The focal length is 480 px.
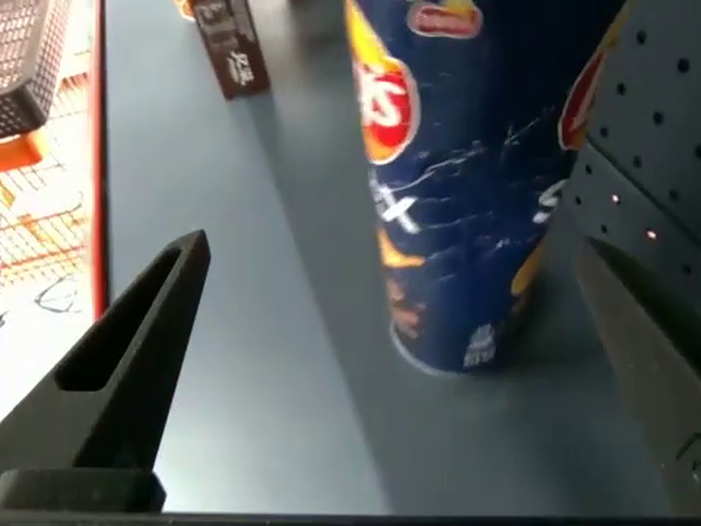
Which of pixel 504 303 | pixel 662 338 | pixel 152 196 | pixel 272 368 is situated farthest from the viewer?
pixel 152 196

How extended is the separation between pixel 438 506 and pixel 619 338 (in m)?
0.153

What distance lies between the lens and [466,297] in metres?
0.192

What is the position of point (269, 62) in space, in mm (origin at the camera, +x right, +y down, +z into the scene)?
(-76, -190, 455)

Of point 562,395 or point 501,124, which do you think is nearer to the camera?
point 501,124

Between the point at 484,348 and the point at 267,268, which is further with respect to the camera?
the point at 267,268

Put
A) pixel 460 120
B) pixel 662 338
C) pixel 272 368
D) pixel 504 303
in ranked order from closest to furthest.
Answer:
1. pixel 662 338
2. pixel 460 120
3. pixel 504 303
4. pixel 272 368

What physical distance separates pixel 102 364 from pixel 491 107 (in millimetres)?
104

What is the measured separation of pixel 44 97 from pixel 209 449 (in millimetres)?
616

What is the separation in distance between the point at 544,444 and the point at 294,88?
1.124 feet

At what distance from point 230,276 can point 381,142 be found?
0.197 m

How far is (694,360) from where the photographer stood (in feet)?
0.268

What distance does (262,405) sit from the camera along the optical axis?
0.259m

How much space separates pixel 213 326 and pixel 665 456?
0.250 meters

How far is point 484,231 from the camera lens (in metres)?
0.159

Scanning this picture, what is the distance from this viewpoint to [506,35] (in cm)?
10.5

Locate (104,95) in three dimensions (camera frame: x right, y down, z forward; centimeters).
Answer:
(-23.5, -16.0, 46.3)

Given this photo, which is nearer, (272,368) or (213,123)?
(272,368)

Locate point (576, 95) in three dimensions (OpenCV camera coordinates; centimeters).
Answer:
(5.9, -4.4, 12.3)

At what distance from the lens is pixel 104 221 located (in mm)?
360

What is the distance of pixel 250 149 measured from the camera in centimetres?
38.5

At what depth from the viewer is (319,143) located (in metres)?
0.378

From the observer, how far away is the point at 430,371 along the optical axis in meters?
0.257
